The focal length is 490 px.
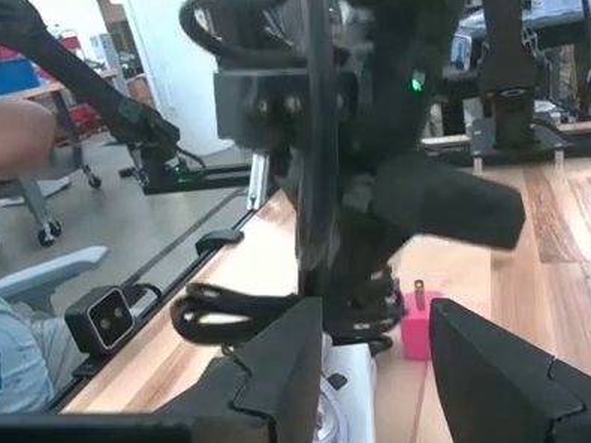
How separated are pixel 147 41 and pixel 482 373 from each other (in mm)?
4633

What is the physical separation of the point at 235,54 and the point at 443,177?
10.2 cm

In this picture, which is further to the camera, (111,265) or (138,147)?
(111,265)

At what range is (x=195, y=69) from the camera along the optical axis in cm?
435.5

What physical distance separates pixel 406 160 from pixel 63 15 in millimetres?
4927

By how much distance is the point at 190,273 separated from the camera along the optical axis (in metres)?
0.57

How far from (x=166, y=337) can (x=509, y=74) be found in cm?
51.9

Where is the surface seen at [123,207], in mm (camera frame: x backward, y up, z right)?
(-3845, 107, -1317)

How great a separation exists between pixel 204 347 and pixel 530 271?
11.75 inches

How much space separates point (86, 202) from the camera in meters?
4.15

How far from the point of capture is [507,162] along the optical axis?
67.0cm

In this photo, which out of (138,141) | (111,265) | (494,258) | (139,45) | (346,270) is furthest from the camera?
(139,45)

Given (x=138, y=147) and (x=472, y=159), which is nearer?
(x=472, y=159)

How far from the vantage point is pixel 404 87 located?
235 millimetres

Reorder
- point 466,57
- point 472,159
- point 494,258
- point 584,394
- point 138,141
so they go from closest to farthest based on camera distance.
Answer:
1. point 584,394
2. point 494,258
3. point 472,159
4. point 138,141
5. point 466,57

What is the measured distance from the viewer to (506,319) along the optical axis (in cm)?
37.0

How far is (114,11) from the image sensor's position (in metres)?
4.37

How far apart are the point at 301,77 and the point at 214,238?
452 millimetres

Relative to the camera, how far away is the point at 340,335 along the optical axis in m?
0.32

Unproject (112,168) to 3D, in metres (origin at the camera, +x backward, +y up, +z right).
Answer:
(-5.061, 0.534, -1.834)

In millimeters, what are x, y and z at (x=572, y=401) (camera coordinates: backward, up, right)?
(-58, -23, 35)

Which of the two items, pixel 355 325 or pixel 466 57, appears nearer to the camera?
pixel 355 325

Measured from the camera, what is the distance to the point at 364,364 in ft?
1.01
